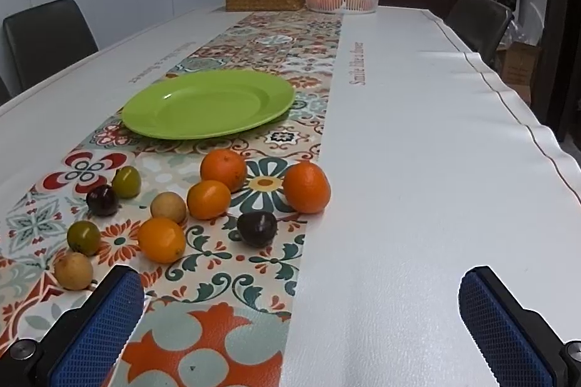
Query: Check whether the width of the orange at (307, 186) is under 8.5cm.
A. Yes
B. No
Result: A
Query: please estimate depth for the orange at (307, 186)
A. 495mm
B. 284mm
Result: B
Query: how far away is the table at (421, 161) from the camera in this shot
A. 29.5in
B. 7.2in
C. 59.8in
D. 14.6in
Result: D
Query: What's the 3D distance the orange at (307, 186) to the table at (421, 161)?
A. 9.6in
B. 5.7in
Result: B
